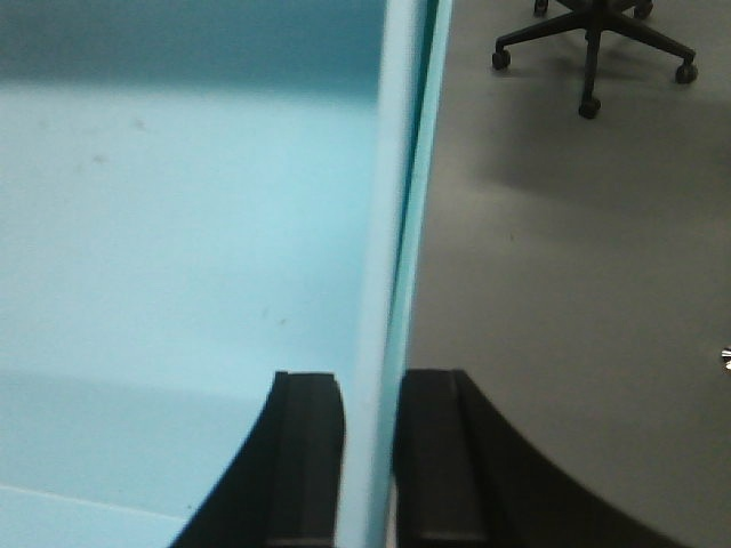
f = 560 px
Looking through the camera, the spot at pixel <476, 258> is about 145.6 centimeters away.
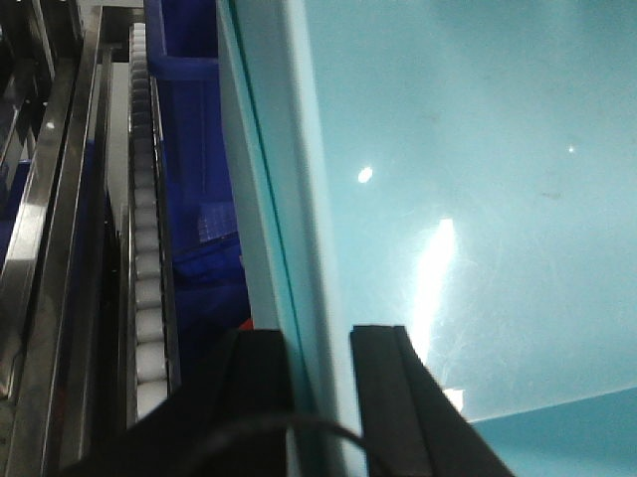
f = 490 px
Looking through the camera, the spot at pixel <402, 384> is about 8.5 centimeters away.
